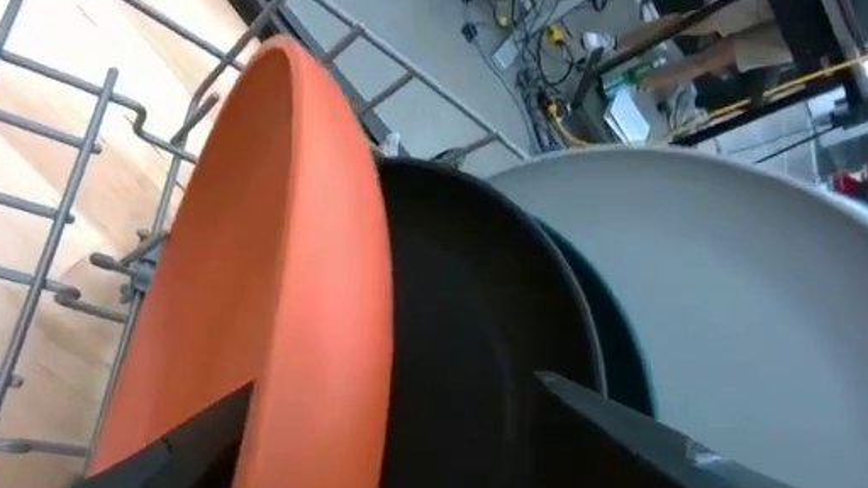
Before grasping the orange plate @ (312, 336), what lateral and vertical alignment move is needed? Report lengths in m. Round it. Left: 0.02 m, up: 0.03 m.
